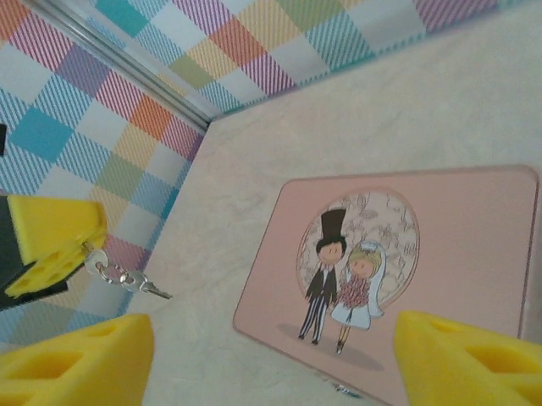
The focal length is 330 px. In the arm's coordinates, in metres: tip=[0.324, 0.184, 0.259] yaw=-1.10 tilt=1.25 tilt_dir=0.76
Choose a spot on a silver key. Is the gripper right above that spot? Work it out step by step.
Silver key: at (134, 281)
Where the gripper would land: below the image
Offset right in the image ≈ -0.110 m
Offset up in the image ≈ 0.054 m
Image right, in the arm's axes = (cos(yaw), sin(yaw)) = (cos(-1.10), sin(-1.10)) = (0.454, -0.891)
Image up, in the arm's axes = (-sin(yaw), cos(yaw)) = (0.891, 0.454)
Move = offset right × image right + offset up × image up = -0.110 × (0.454, -0.891) + 0.054 × (0.891, 0.454) = (-0.002, 0.123) m
Target = tip + move = (0.324, 0.184) + (-0.002, 0.123) = (0.322, 0.307) m
Distance to move = √((-0.002)² + 0.123²) = 0.123 m
Lined up (within 0.02 m)? 0.123 ≥ 0.02, so no
